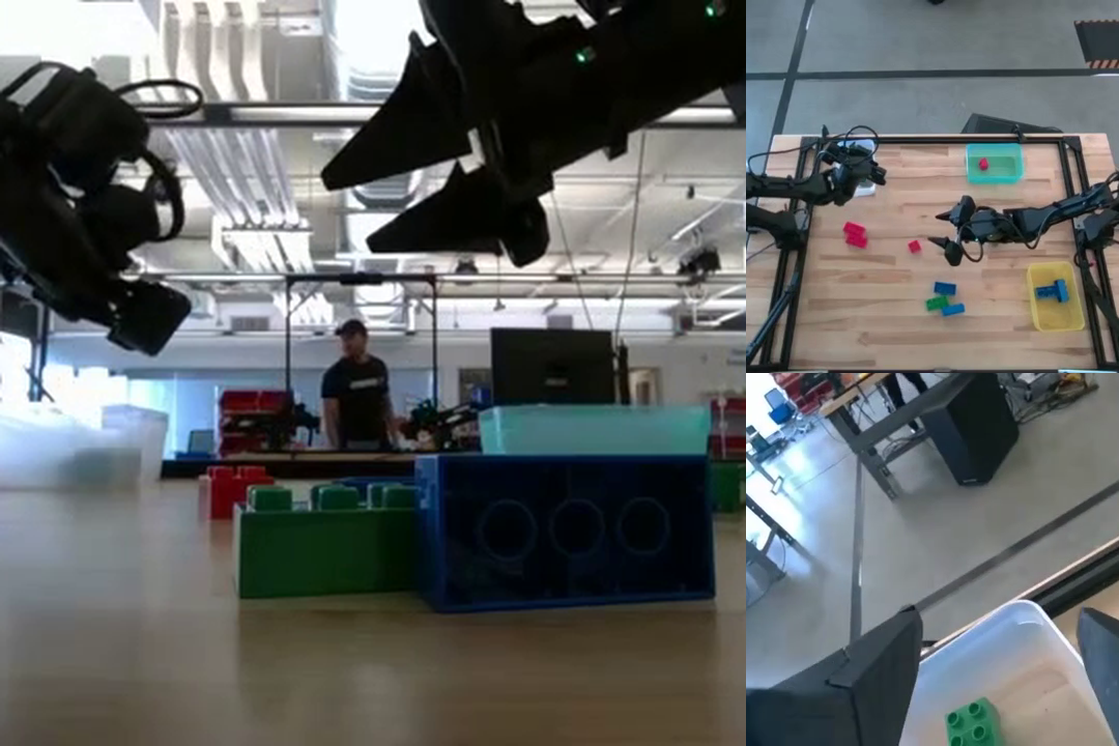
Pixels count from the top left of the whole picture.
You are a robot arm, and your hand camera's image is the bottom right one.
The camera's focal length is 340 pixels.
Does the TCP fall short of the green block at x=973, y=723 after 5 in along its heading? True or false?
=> false
